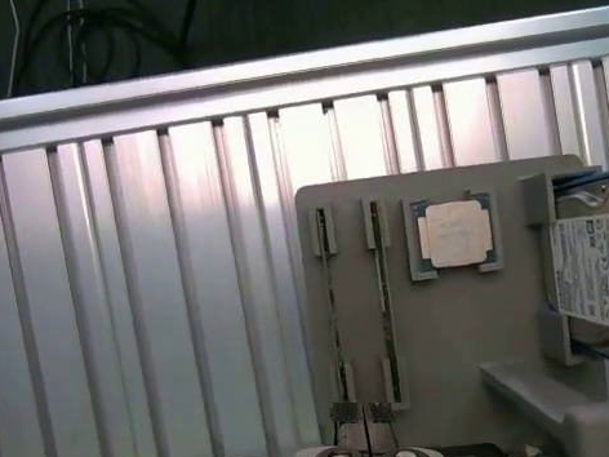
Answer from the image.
| camera range to the surface at (75, 211) | 374 millimeters |
| the surface at (183, 123) / the surface at (160, 230) distance | 79 millimeters |
| measured depth of the surface at (225, 187) | 376 millimeters |
| the surface at (225, 187) to the surface at (289, 406) dist | 164 millimeters |
| distance the surface at (75, 211) to the surface at (22, 313) | 83 millimeters |
